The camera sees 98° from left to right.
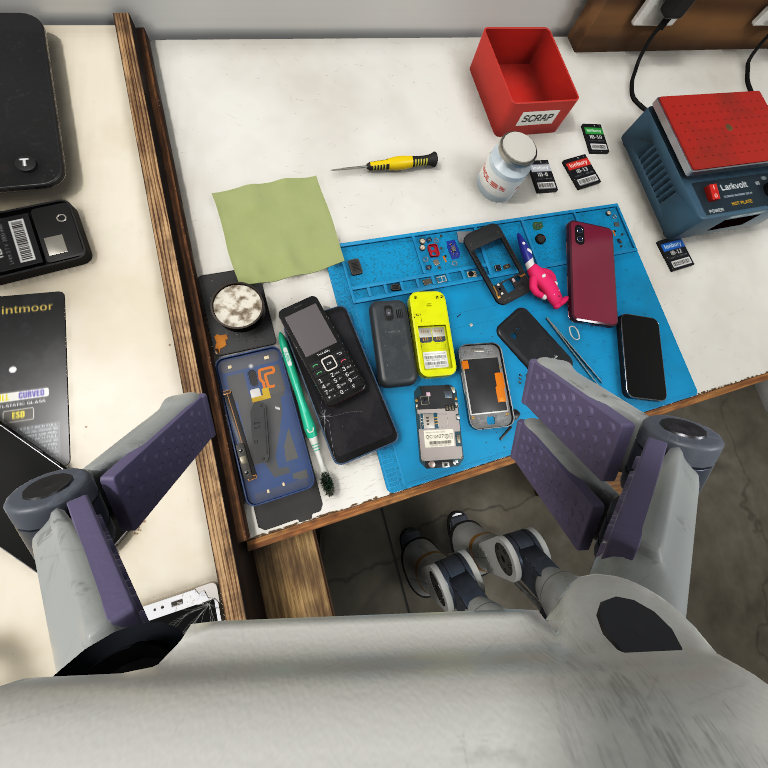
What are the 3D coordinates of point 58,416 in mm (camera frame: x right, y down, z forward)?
(-301, 30, 305)

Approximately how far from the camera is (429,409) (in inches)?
14.87

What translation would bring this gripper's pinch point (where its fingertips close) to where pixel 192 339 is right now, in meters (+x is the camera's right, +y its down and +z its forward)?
(-0.185, -0.055, 0.199)

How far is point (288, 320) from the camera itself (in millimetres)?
355

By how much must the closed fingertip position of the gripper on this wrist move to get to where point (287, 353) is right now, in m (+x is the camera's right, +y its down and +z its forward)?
(-0.099, -0.044, 0.229)

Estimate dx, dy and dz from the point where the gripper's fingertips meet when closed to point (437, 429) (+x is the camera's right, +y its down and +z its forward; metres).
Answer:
(0.067, 0.041, 0.245)

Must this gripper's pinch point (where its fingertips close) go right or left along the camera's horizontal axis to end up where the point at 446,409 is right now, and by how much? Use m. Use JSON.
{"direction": "right", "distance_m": 0.078}

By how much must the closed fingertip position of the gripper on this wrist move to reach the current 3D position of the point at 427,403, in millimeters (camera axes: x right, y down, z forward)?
(56, 12, 249)

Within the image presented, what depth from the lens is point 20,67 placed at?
0.348 m

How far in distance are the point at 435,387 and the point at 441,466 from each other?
0.294 ft

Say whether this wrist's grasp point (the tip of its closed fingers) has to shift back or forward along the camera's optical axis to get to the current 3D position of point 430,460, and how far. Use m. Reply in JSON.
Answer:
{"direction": "forward", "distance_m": 0.236}

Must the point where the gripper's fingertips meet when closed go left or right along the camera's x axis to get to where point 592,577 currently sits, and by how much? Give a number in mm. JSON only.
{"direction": "right", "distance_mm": 33}

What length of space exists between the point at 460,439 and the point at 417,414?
2.27 inches

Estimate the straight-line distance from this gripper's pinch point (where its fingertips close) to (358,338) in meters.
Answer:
0.252

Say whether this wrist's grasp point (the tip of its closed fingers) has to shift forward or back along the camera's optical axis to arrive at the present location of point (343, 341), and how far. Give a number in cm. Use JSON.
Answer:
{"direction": "forward", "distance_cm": 24.0}

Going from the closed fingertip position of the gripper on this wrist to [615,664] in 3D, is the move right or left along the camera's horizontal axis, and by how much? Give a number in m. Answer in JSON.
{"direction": "right", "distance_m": 0.029}

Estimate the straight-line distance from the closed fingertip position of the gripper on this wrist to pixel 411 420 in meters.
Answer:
0.249

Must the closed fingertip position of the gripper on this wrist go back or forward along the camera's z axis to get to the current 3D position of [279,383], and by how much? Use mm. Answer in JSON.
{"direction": "forward", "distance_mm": 229}

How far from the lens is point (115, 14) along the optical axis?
1.268ft

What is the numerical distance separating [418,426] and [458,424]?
47 millimetres
